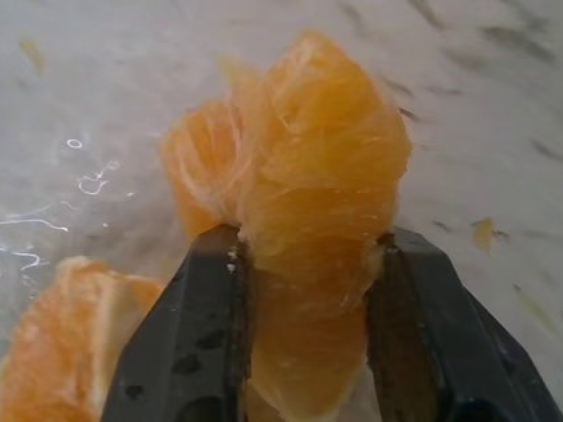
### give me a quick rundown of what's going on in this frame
Two dark gripper fingers are on either side of some peeled orange citrus flesh in the middle of the frame. Another orange piece sits at the lower left, and the pale background has dark flecks, a few small yellowish bits and some shiny highlights on the left.

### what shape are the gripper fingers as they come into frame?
They're blocky and angular, wider at the bottom edge of the photo and narrowing towards the tips.

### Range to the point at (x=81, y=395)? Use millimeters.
84

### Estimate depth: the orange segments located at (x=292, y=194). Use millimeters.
79

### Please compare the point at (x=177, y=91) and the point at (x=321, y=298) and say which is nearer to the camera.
point at (x=321, y=298)

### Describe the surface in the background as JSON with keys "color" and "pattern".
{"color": "whitish grey", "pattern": "scattered darker flecks"}

